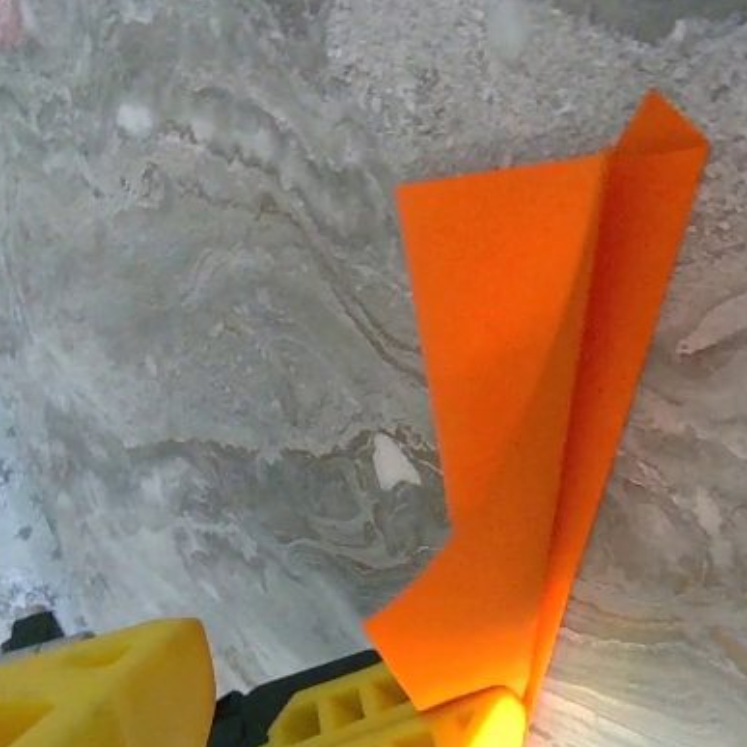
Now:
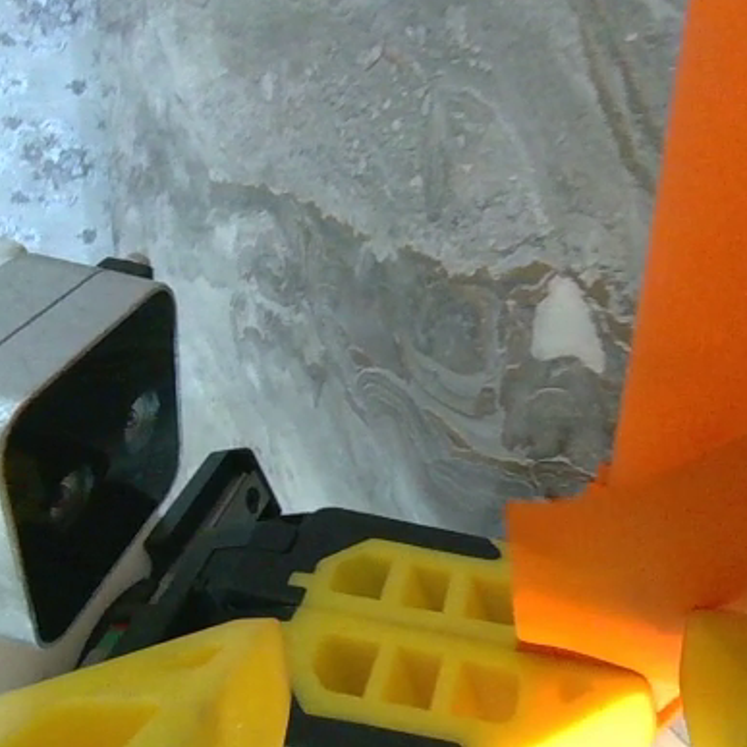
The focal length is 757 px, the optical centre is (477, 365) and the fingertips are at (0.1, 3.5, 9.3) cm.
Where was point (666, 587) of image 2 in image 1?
[487, 618]
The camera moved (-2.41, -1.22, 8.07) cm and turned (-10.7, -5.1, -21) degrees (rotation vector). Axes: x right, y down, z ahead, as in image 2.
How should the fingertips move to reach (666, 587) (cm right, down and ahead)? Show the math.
In image 1: (487, 618)
Lens distortion: small
Without the rotation = (487, 618) rotated by (10.7, 5.1, 21) degrees = (489, 471)
Disparity in x = 489 - 666 = -177 px
Pixels from centre = 489 - 477 = 12 px
Depth = (focal length × move right - pixels from centre × move ahead) / disparity = (757 × (-2.41) - 12 × 8.07) / (-177) = (-1824.37 - 96.84) / (-177) = -1921.21 / (-177) = 10.9 cm
Right of the camera = (x - centre x) × depth / focal length = (666 - 477) × 10.9 / 757 = 2.7 cm
Down from the camera = (y - centre y) × depth / focal length = (587 - 365) × 10.9 / 757 = 3.2 cm
Offset = (right, down, depth) - fingertips = (2.7, 3.2, 10.9) - (0.1, 3.5, 9.3) = (2.6, -0.3, 1.6) cm
Would closing now pinch that exact spot? maybe
